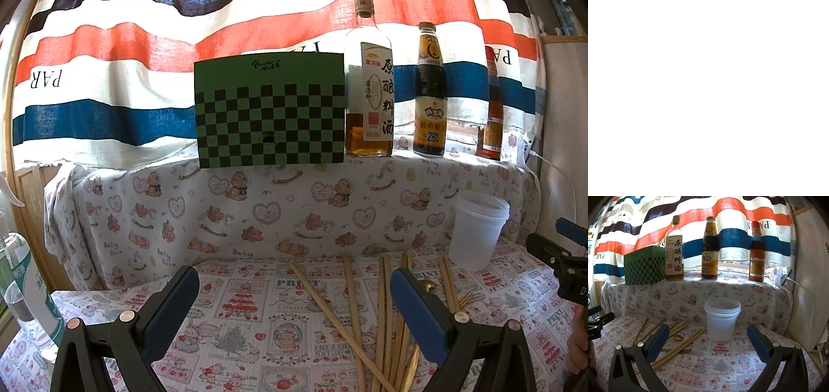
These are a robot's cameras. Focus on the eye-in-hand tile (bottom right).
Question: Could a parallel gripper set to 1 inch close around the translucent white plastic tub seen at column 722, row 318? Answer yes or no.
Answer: No.

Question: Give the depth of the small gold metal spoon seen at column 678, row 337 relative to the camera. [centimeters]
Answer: Somewhere near 23.6 centimeters.

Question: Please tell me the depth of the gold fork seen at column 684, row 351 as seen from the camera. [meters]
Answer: That's 0.194 meters.

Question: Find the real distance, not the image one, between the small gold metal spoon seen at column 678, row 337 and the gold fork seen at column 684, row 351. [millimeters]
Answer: They're about 53 millimeters apart.

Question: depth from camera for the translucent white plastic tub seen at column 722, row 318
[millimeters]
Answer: It's 205 millimeters away.

